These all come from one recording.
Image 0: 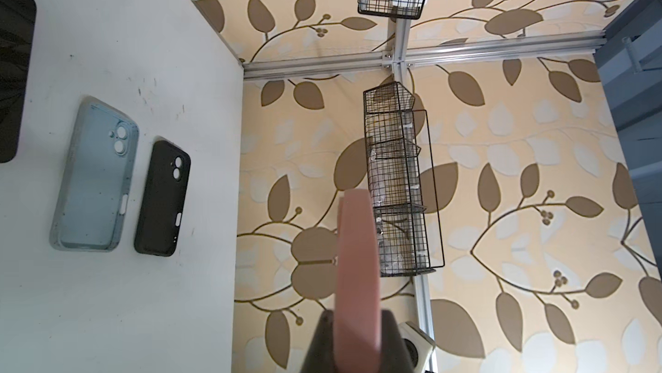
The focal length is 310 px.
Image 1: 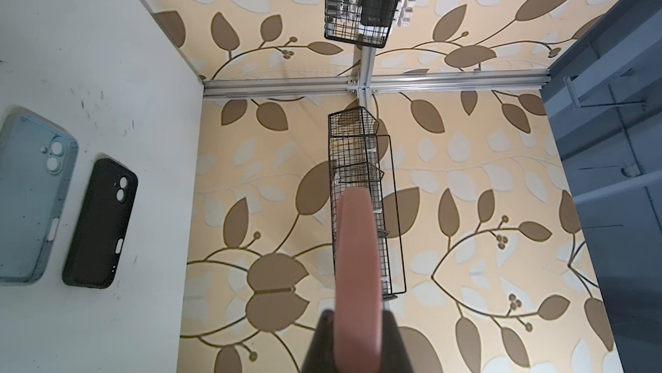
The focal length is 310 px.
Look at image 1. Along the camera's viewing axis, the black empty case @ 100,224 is 40 cm out.
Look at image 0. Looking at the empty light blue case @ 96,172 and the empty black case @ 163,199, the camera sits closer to the empty light blue case.
